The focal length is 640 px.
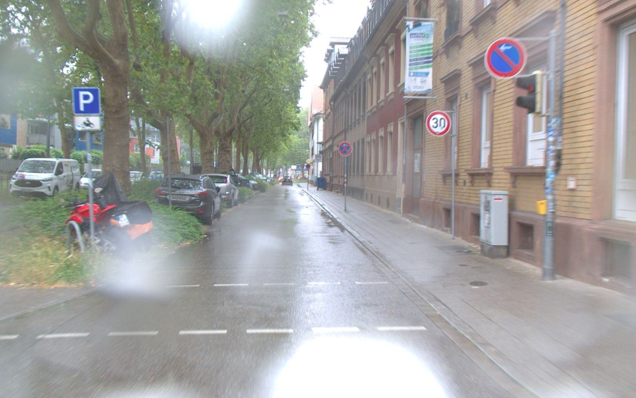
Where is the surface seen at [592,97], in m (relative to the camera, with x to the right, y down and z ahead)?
(3.93, -1.38, 9.20)

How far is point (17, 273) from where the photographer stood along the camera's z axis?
943 cm

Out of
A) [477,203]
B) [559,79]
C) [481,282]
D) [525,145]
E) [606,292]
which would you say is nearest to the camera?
[606,292]

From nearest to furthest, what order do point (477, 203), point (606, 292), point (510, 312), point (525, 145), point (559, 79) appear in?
point (510, 312) < point (606, 292) < point (559, 79) < point (525, 145) < point (477, 203)

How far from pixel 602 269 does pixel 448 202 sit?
8.82m

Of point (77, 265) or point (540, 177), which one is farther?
point (540, 177)

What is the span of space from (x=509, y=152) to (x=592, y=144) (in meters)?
3.43

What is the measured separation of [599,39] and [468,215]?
6.86m

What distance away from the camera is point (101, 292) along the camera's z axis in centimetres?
923

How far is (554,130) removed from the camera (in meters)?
10.4

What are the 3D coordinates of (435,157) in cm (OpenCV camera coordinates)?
(342, -115, 1867)

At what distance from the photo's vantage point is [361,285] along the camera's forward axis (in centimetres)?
969

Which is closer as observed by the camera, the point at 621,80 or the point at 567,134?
the point at 621,80

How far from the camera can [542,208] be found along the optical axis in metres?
11.0

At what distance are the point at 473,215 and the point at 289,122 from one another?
202 feet

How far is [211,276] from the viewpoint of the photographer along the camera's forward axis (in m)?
10.3

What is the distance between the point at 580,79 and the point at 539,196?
236 centimetres

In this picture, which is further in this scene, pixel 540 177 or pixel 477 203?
pixel 477 203

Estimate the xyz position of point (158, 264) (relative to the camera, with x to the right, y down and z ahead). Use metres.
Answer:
(-2.92, 1.15, 11.66)

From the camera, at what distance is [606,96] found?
8.82m

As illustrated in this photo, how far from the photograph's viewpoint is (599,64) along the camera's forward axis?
8954 mm

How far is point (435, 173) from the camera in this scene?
61.8 ft

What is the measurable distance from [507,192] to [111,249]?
7.27 metres
